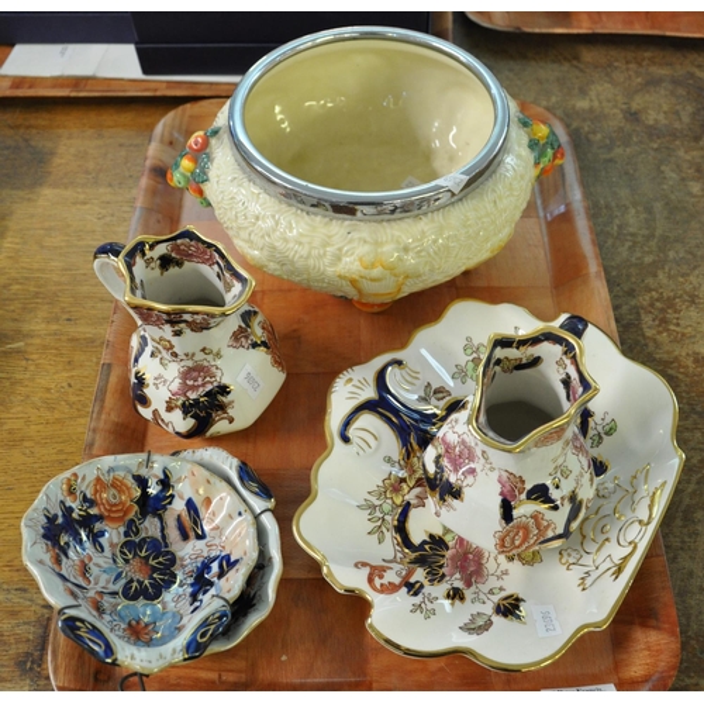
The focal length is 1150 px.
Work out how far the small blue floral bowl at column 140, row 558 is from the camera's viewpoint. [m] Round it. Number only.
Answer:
0.70
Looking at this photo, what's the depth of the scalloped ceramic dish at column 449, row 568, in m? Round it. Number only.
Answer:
0.68
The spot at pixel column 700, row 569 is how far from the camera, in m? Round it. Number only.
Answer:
0.75
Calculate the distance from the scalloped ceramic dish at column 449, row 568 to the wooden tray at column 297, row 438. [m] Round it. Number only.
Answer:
0.14
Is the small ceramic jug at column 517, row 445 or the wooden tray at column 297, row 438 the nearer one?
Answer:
small ceramic jug
